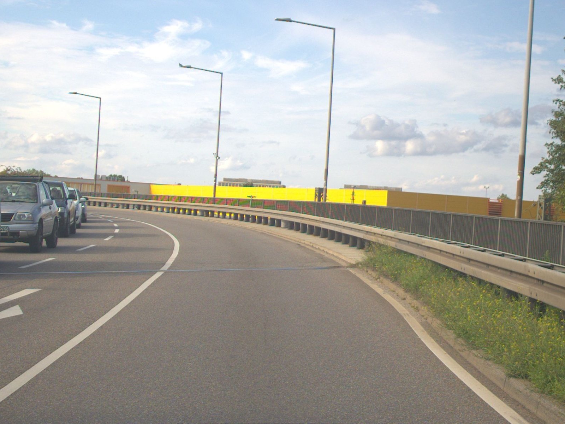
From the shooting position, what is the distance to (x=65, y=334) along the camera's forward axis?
41.5 feet

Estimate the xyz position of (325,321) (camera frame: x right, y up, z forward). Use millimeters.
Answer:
(500, -1278, 14272)

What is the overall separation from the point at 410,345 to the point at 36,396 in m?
4.53

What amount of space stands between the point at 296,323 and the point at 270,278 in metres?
6.97

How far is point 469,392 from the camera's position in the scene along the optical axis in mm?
9145

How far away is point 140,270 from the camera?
2253 centimetres

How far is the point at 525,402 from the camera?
8.71 m

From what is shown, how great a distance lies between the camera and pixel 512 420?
8.16 m

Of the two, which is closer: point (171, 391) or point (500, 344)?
point (171, 391)

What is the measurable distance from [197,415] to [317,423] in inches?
32.6

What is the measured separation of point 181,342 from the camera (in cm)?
1204

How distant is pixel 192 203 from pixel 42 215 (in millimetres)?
39686

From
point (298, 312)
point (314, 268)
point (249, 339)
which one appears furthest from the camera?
point (314, 268)

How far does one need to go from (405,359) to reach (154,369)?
234 cm

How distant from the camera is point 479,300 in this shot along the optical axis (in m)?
12.4

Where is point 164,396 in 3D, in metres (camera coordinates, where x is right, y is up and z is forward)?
(-0.88, -1.36, 8.98)

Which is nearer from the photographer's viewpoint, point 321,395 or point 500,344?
point 321,395

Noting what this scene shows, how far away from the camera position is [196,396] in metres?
8.96

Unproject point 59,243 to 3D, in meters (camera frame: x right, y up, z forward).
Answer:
(-5.46, -0.77, 29.53)

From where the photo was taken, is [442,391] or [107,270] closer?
[442,391]

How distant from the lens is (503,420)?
8208 mm

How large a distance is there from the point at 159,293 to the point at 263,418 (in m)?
9.65

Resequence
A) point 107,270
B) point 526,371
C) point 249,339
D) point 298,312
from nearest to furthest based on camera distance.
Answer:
point 526,371, point 249,339, point 298,312, point 107,270
